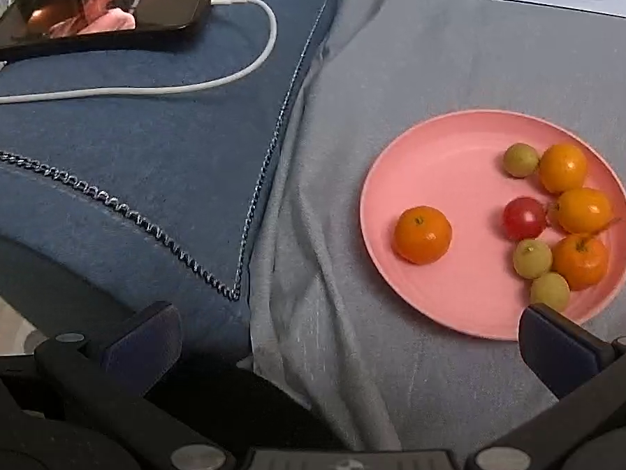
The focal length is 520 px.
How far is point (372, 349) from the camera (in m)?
0.307
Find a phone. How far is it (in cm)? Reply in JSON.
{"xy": [132, 9], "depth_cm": 29.1}
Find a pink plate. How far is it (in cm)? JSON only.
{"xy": [443, 164], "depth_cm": 40.2}
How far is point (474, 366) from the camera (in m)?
0.303
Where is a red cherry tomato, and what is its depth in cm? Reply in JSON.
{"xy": [525, 217], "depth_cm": 33.9}
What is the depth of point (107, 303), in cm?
22.6
